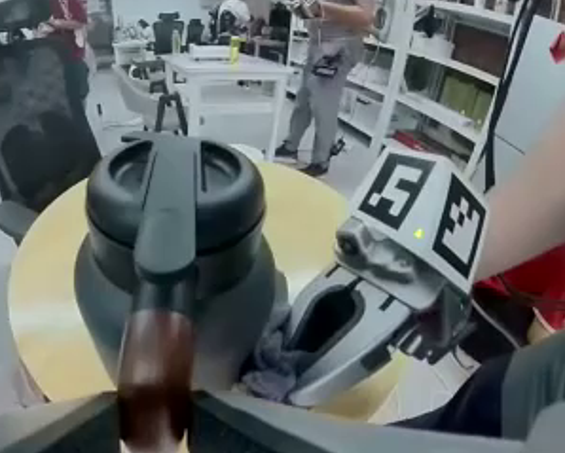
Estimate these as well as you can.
Could you tell me how far apart the point at (237, 97) and the point at (334, 275) really are? No need to be exact.
=> 175 cm
How far are the point at (57, 103) and the point at (275, 177) from each other? No need to be exact.
=> 83 cm
How far does the camera sit from the point at (57, 103)? No need to be exact.
=> 75 cm
Tell me the distance from the viewpoint to the point at (162, 103). No need to be exact.
=> 145 cm
distance the point at (266, 50) and the point at (162, 103)
No need to be exact.
=> 423 cm
